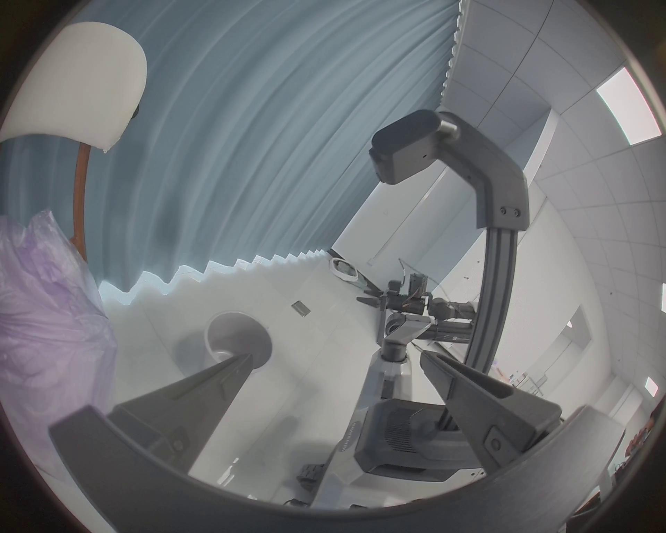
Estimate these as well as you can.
measured depth of pixel (x=477, y=248): 1.11 m
depth of pixel (x=447, y=223): 2.07 m
pixel (x=381, y=281) depth: 2.46 m
range to pixel (x=214, y=211): 0.71 m
depth of pixel (x=406, y=260): 2.32 m
pixel (x=266, y=317) camera range: 0.96 m
